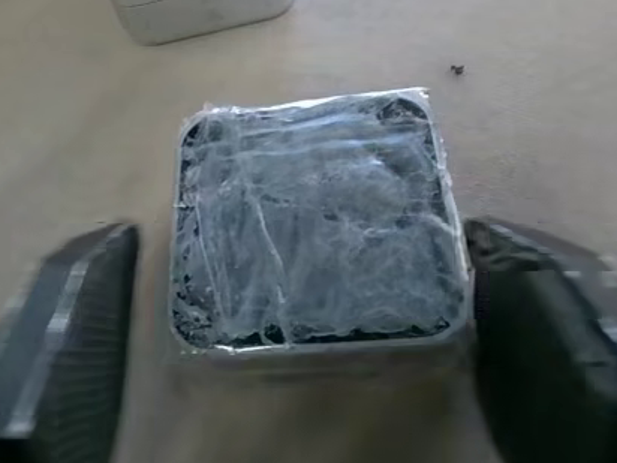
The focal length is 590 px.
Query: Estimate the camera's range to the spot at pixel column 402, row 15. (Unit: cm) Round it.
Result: The depth is 14 cm.
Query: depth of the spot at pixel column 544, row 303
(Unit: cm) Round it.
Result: Approximately 7 cm.
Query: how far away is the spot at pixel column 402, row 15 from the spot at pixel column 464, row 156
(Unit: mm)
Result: 41 mm
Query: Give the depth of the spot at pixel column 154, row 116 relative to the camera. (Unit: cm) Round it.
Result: The camera is 13 cm from the spot at pixel column 154, row 116.
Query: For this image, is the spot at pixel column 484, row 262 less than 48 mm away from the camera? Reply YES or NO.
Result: NO
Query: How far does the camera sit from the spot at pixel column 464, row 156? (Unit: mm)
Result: Its depth is about 119 mm.
